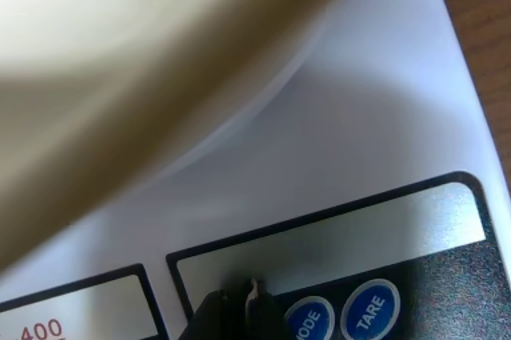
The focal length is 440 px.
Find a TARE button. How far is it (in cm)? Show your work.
Pixel: (371, 307)
Endpoints: (347, 300), (394, 323)
Apparent size = √((394 − 347)² + (323 − 300)²) = 52 px
True size ≈ 1.1 cm
Distance = focal length × true size ÷ apparent size = 440 × 1.1 ÷ 52 = 9.3 cm
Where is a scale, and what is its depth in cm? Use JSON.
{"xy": [344, 204], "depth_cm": 9.0}
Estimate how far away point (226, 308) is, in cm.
9.0
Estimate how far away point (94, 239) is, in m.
0.095
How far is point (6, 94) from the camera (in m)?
0.094
